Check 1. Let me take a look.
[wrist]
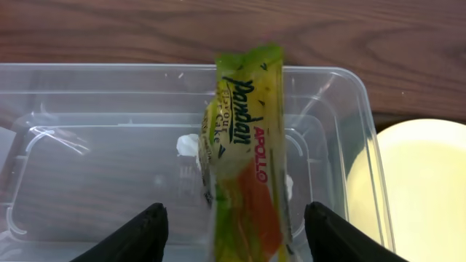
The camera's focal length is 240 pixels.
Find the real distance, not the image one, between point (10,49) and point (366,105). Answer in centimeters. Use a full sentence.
The distance separating point (10,49) and point (366,105) is roughly 40.4cm.

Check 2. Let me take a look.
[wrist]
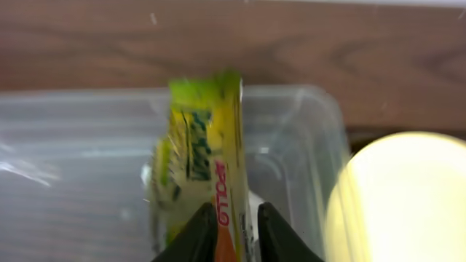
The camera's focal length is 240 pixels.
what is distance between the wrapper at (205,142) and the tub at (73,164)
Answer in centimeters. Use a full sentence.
The distance of the wrapper at (205,142) from the tub at (73,164) is about 19.2cm.

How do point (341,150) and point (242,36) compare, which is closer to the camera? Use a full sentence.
Checking point (341,150) against point (242,36), the one with less depth is point (341,150).

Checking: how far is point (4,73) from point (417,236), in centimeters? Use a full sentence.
The real-world distance between point (4,73) and point (417,236) is approximately 46.6cm.

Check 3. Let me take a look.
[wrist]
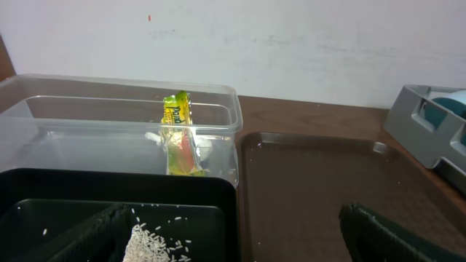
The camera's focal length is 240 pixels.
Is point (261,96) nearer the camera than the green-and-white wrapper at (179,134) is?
No.

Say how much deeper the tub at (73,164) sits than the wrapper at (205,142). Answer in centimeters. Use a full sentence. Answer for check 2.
From the viewpoint, the tub at (73,164) is farther than the wrapper at (205,142) by approximately 12.2cm.

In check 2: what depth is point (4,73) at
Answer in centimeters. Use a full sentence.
Judging by eye, point (4,73) is 27.6cm from the camera.

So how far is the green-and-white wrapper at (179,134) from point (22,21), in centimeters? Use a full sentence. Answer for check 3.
In the real scene, the green-and-white wrapper at (179,134) and point (22,21) are separated by 53.0cm, point to point.

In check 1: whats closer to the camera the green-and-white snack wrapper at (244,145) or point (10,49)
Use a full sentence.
From the camera's viewpoint, the closer of the green-and-white snack wrapper at (244,145) and point (10,49) is the green-and-white snack wrapper at (244,145).

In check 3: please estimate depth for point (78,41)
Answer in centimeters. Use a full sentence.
Point (78,41) is at a depth of 54.6cm.

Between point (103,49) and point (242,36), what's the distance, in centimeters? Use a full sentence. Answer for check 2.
The segment joining point (103,49) and point (242,36) has a length of 17.3cm.

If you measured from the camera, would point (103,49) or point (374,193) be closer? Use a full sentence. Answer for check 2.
Depth-wise, of point (103,49) and point (374,193), the nearer is point (374,193).

